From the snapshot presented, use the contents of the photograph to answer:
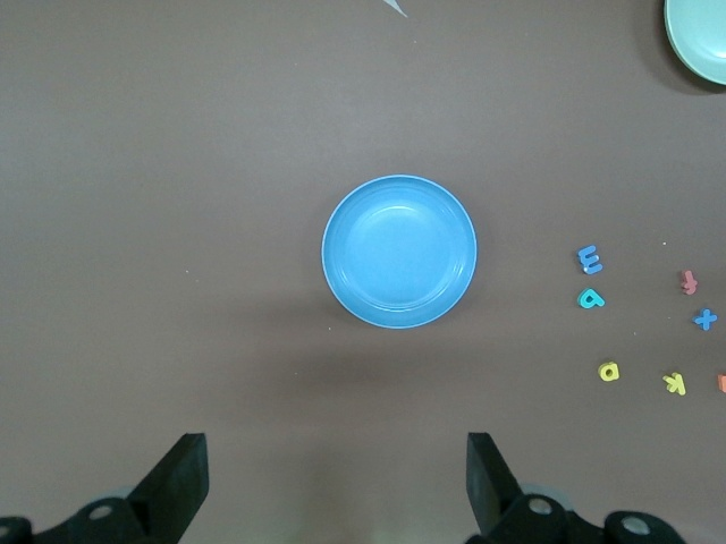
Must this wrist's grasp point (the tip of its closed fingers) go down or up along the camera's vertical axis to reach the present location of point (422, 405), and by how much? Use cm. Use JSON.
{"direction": "down", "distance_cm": 12.0}

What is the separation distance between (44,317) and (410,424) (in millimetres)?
528

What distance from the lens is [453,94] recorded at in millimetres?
551

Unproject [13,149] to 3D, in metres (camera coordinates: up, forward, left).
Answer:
(0.164, 0.560, 0.454)

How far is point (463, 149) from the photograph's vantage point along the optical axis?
0.563 m

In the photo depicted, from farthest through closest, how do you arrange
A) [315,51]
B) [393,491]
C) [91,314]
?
[393,491] > [91,314] > [315,51]

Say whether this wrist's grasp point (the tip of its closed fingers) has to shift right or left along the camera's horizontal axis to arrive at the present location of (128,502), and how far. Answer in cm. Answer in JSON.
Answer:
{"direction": "left", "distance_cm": 5.0}

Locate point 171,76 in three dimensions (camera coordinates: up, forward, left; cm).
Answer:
(25.1, 54.5, 24.3)

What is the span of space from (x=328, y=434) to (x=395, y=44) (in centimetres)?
52.9

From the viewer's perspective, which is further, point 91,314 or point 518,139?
point 91,314

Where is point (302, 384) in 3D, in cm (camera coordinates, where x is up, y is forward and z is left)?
(-15.1, 61.6, 9.0)

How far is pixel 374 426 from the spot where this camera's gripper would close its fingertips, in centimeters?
48.8

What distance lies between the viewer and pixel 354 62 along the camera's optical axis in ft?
1.785

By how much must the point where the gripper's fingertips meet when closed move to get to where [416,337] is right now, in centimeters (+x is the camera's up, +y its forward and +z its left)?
(-2.1, 44.1, -8.0)

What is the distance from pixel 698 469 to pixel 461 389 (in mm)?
376

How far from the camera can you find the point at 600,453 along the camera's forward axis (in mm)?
636

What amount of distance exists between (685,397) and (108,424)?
827 mm

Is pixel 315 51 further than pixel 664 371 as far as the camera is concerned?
No

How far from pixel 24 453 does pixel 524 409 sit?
0.723m

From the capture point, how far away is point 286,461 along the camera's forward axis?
63.6 cm

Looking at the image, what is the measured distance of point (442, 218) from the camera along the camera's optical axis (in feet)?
1.874

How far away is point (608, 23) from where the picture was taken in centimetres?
53.9

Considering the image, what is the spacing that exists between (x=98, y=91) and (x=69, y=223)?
175 mm

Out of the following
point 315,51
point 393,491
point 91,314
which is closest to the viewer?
point 315,51

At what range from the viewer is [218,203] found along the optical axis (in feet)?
1.879

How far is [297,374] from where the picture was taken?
61.4 cm

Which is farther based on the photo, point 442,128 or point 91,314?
point 91,314
